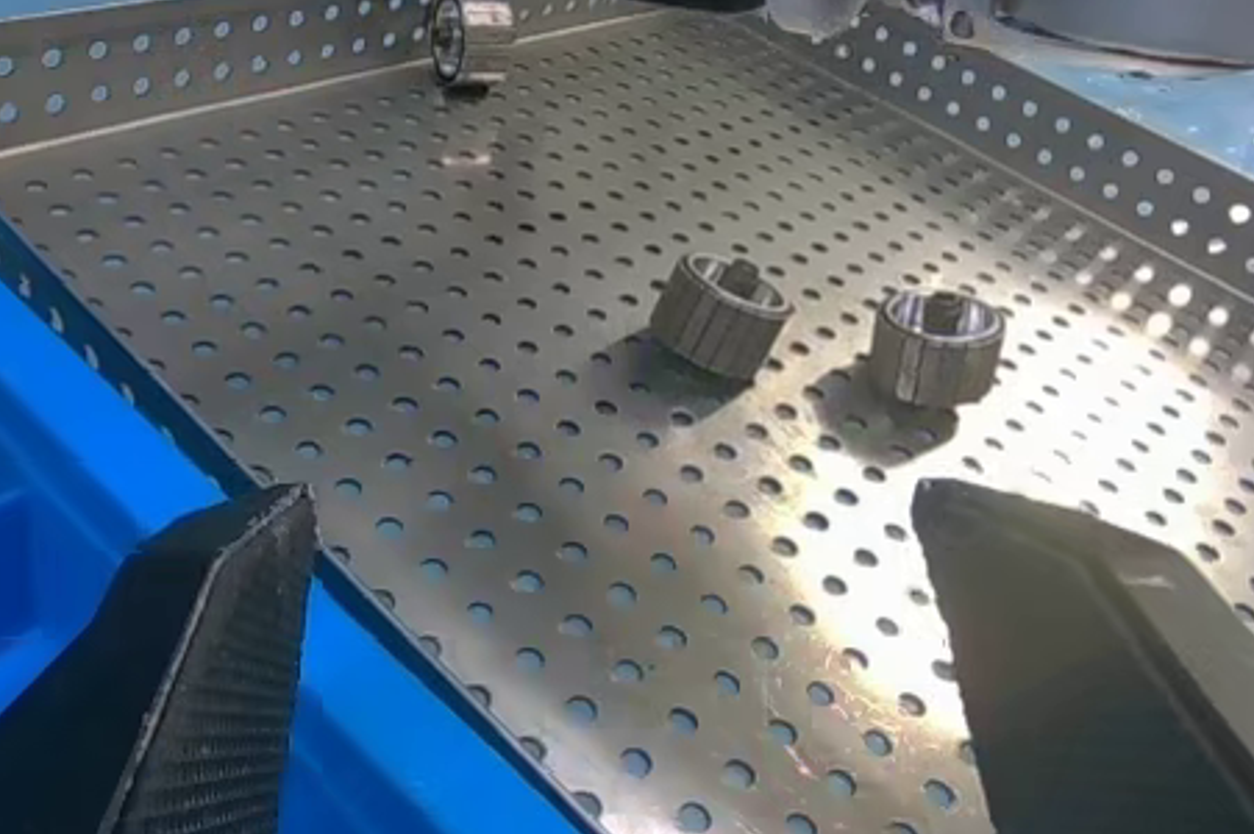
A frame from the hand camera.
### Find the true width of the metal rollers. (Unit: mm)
~34 millimeters

